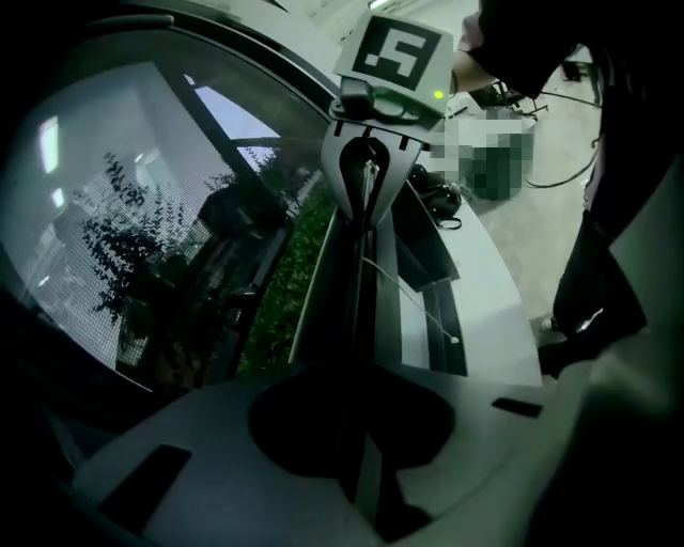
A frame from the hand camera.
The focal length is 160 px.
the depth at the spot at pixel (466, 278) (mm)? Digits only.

654

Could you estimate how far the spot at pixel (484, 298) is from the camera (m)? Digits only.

0.560

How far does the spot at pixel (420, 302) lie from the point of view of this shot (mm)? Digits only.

736

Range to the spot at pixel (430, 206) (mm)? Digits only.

849

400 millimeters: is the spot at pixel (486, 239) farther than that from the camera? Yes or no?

Yes.

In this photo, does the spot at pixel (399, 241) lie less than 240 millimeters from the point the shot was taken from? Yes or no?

No.

